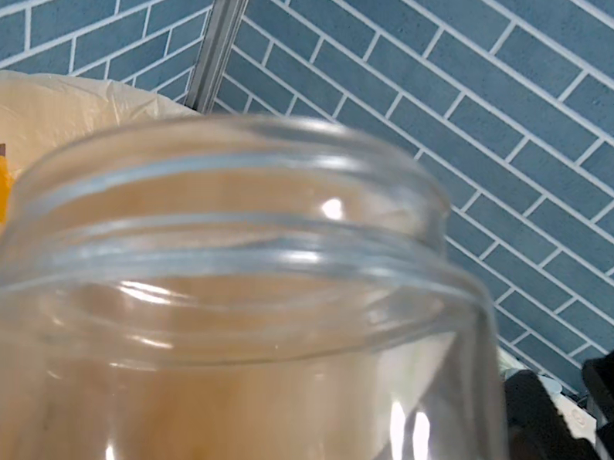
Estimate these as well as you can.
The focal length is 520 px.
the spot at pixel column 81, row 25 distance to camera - 51.2 centimetres
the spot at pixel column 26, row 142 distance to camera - 22.1 centimetres
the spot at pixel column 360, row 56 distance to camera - 75.3 centimetres
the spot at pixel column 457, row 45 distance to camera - 70.7 centimetres
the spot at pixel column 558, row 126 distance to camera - 70.3 centimetres
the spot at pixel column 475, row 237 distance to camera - 80.2 centimetres
